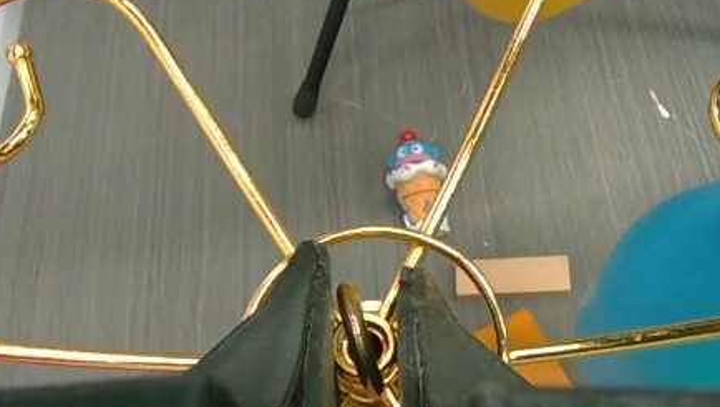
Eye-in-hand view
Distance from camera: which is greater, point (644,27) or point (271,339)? point (644,27)
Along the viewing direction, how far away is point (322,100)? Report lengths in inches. 23.0
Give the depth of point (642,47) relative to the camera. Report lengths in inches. 21.1
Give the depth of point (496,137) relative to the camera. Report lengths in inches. 21.0
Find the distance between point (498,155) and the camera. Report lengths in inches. 20.8
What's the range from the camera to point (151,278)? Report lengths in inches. 21.7
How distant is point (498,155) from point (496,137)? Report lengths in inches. 0.6
